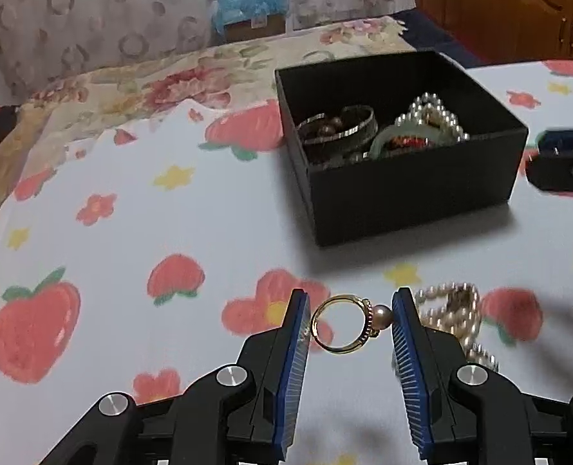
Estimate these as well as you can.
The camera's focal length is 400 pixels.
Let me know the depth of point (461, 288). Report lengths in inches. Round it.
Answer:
7 in
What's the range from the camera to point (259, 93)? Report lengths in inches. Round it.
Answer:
40 in
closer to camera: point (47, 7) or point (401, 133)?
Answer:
Point (401, 133)
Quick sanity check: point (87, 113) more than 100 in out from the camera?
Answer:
No
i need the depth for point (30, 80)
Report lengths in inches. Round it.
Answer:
68 in
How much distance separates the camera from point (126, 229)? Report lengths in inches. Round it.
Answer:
10 in
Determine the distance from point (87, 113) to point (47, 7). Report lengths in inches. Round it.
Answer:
44 in
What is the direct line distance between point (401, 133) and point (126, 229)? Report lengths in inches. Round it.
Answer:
8 in
